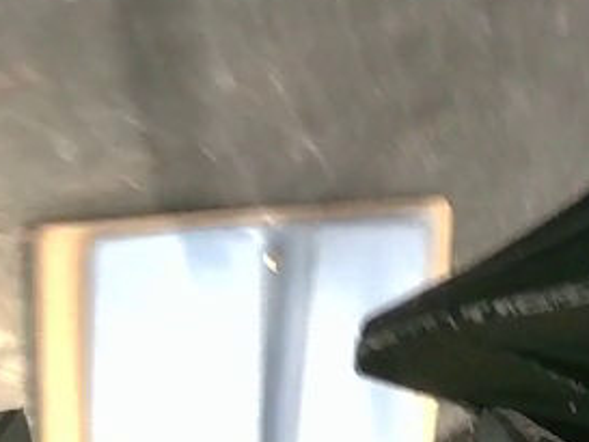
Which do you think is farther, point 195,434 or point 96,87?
point 195,434

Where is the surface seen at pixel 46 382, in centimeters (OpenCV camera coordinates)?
(-7.2, 4.7, 26.3)

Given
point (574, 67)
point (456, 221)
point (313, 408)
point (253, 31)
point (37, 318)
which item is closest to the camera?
point (37, 318)

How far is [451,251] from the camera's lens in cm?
35.7

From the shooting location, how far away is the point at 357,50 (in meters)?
0.316

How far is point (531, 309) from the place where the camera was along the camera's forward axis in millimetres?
206

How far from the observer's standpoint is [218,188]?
0.955 feet

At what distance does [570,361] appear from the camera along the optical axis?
21.6cm

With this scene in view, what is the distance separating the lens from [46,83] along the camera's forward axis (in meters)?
0.254

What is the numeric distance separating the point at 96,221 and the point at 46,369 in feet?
0.148

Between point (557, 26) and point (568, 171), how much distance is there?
5.8 centimetres

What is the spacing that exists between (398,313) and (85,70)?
10.8 cm

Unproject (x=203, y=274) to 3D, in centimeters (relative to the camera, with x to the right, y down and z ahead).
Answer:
(-2.8, 1.7, 28.5)

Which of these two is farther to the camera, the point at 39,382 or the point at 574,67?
the point at 574,67

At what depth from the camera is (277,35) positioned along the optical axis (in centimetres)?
29.6

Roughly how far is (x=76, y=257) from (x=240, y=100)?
7.1cm

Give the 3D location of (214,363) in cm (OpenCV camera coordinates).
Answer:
(-2.6, 4.5, 29.2)

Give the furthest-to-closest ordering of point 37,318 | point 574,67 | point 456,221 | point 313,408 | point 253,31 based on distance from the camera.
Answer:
point 574,67
point 456,221
point 313,408
point 253,31
point 37,318

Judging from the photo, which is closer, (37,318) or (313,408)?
(37,318)

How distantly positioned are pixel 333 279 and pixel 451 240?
6.4 cm

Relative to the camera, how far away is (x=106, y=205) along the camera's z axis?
0.270 meters

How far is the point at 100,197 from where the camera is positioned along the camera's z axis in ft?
0.879

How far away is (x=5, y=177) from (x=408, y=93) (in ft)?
0.479
